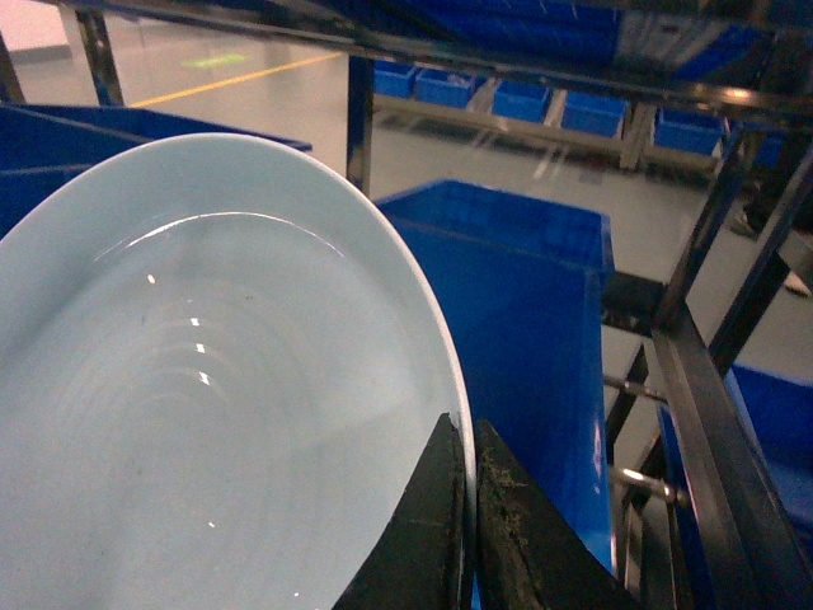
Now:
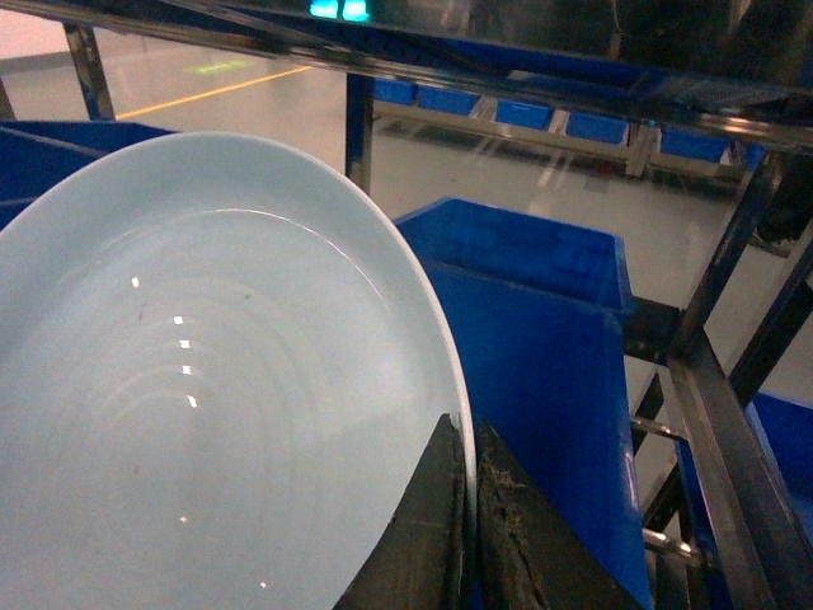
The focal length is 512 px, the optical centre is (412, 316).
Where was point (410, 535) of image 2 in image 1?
on the gripper
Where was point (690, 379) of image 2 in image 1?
[672, 349]
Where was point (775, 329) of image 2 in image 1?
[751, 300]
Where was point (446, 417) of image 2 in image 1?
on the gripper
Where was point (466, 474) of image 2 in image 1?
on the gripper
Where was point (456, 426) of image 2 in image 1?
on the gripper
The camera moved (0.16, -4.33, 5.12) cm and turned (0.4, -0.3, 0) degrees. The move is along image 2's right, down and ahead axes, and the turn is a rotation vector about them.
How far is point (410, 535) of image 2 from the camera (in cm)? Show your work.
Match in image 1: it moves with the camera, so can't triangulate
Depth by eye ≈ 6.9 cm
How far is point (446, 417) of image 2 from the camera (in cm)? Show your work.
Match in image 1: it moves with the camera, so can't triangulate
Depth by eye ≈ 9.3 cm
